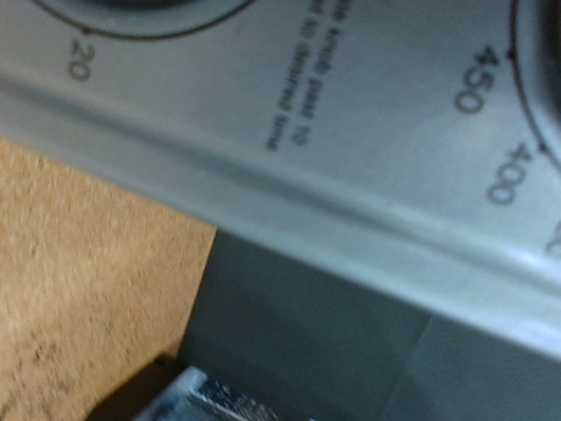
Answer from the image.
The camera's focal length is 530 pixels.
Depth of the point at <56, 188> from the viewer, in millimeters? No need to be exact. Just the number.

250

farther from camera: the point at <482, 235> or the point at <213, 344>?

point at <213, 344>

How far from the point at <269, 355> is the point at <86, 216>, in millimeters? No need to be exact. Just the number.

256

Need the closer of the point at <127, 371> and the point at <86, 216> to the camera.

point at <86, 216>

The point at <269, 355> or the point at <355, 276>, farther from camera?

point at <269, 355>

